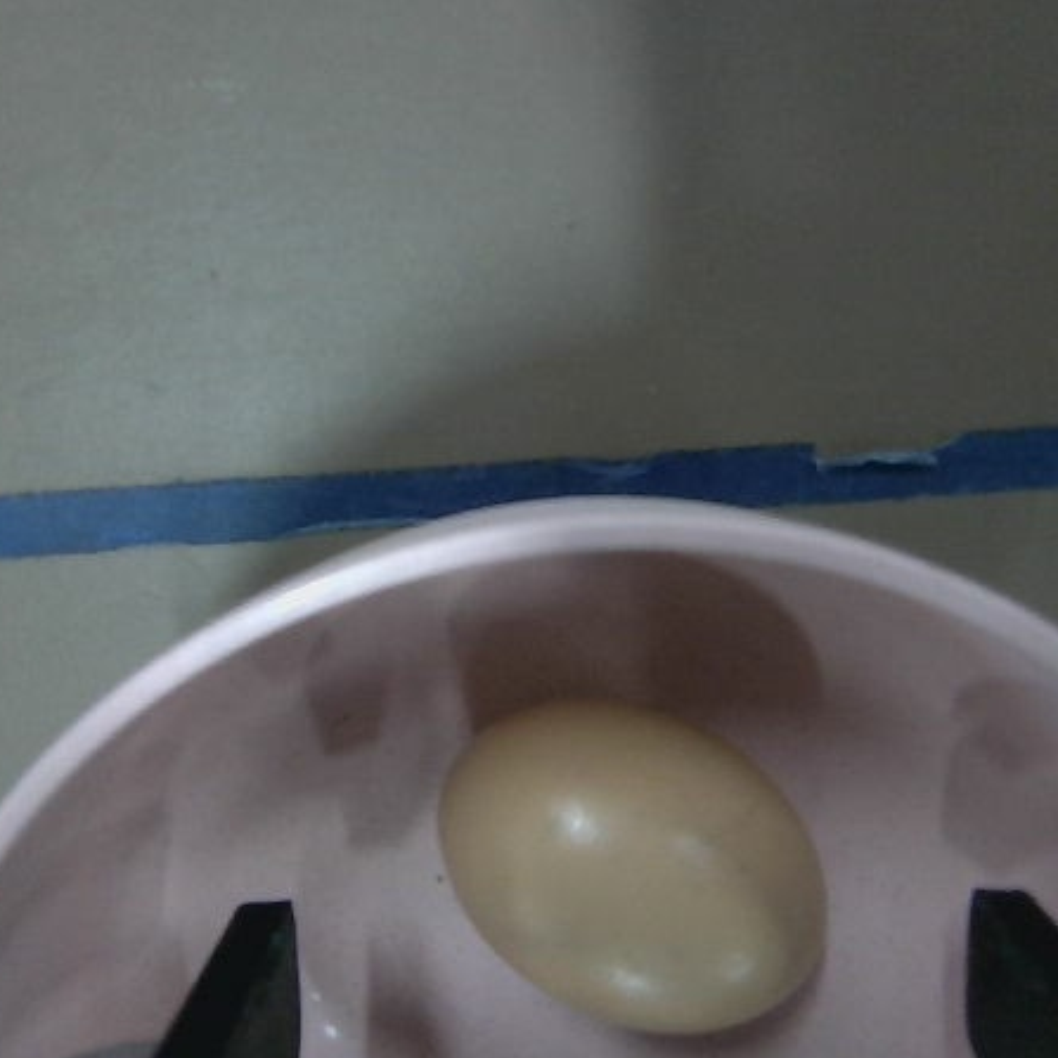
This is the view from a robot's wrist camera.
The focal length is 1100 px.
depth at the egg located at [633, 865] (inches):
5.7
the egg located at [633, 865] width across (inches):
2.3
